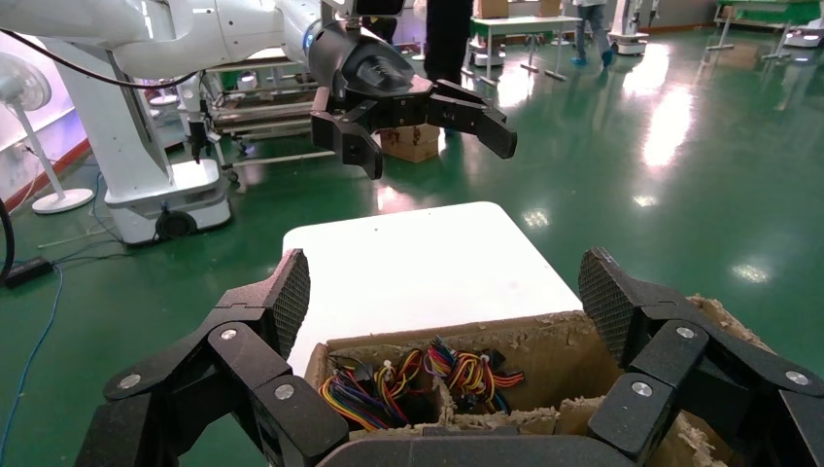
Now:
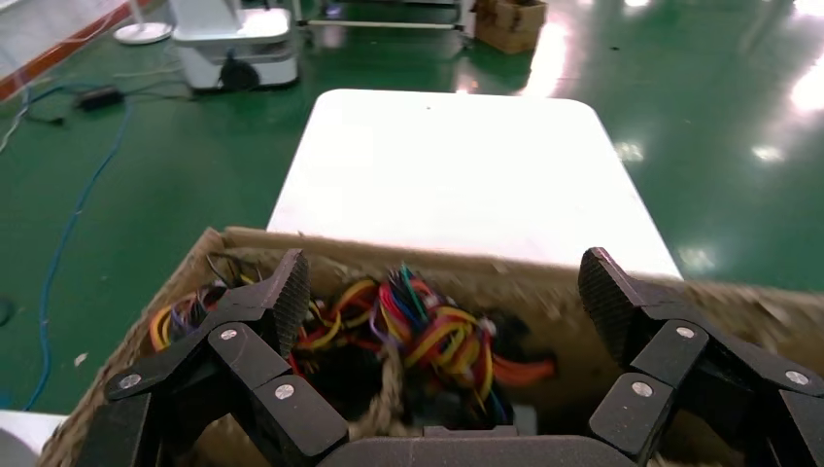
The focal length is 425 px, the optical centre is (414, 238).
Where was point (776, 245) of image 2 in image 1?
[665, 274]
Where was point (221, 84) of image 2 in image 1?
[157, 235]
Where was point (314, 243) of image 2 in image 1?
[379, 337]
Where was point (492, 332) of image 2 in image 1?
[487, 360]
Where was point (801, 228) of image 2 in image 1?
[677, 256]
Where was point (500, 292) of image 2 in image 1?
[485, 340]
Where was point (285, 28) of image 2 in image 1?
[216, 176]
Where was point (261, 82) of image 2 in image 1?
[198, 226]
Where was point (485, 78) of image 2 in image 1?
[401, 186]
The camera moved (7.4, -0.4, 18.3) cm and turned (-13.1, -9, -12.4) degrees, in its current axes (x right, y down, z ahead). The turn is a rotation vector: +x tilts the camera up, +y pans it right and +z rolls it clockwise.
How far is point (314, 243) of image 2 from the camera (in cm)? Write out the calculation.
Same point in image 1: (379, 337)
Lens distortion: small
Corrected for the turn = (379, 337) rotated by (13.1, 9, 12.4) degrees = (436, 236)
Disparity in x = 436 - 314 = 122 px
Pixels from centre = 436 - 414 = 22 px
Depth = (focal length × move right - pixels from centre × move ahead) / disparity = (425 × 7.4 - 22 × 18.3) / 122 = (3145 - 402.6) / 122 = 2742.4 / 122 = 22.5 cm
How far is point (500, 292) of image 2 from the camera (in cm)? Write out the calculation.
Same point in image 1: (485, 340)
Lens distortion: small
Corrected for the turn = (485, 340) rotated by (13.1, 9, 12.4) degrees = (539, 263)
Disparity in x = 539 - 500 = 39 px
Pixels from centre = 539 - 414 = 125 px
Depth = (focal length × move right - pixels from centre × move ahead) / disparity = (425 × 7.4 - 125 × 18.3) / 39 = (3145 - 2287.5) / 39 = 857.5 / 39 = 22.0 cm
